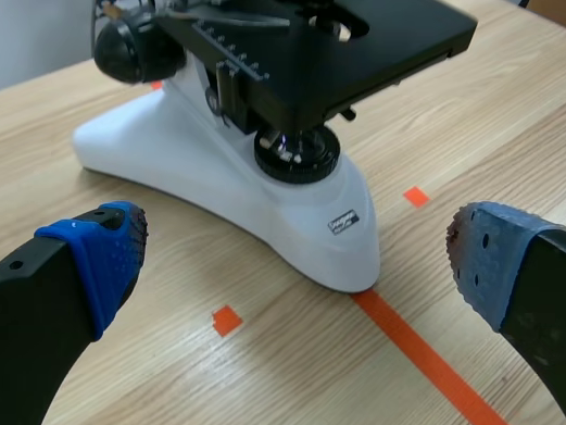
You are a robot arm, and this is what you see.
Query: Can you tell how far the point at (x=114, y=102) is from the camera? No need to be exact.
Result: 47 cm
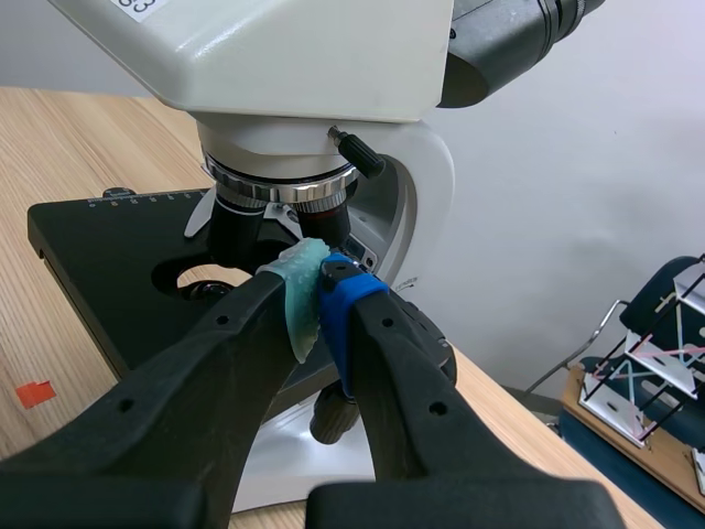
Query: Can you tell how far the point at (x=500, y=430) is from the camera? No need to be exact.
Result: 45 cm
